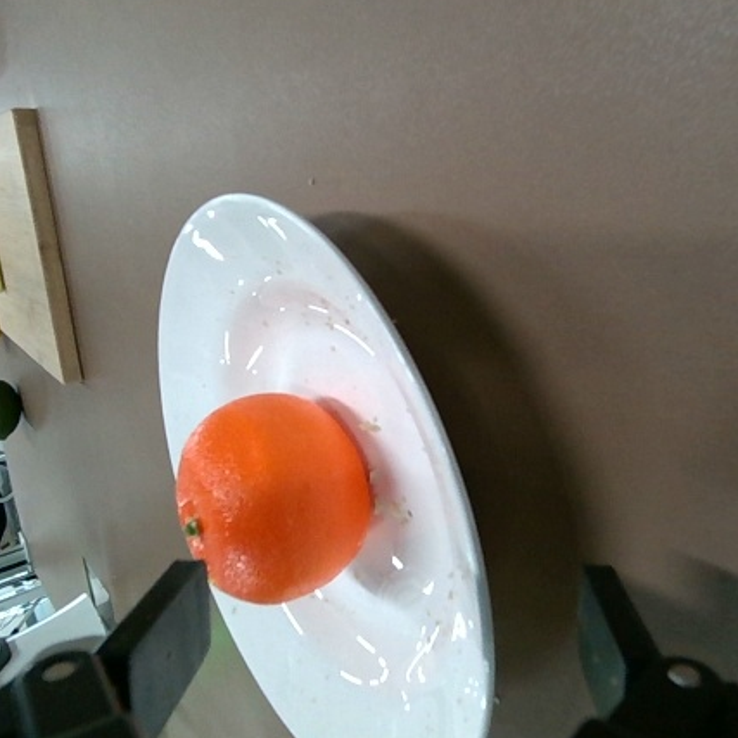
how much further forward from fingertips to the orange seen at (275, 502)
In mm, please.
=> 57
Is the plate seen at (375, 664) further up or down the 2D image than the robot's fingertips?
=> down
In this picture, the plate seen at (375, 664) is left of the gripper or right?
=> left
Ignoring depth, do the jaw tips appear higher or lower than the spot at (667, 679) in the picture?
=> higher
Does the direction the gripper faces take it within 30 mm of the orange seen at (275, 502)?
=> no
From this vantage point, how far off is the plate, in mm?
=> 255
